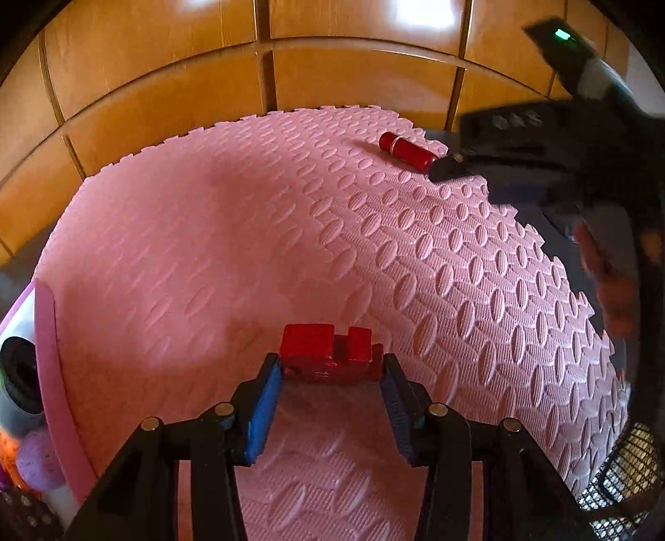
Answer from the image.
red cylindrical capsule (x, y) = (405, 151)
the spot at (218, 156) vs the spot at (165, 419) closest = spot at (165, 419)
the spot at (246, 507) depth (mm) = 76
pixel of the red notched wooden block = (328, 353)
pink foam mat (x, y) = (206, 250)
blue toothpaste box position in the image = Not in frame
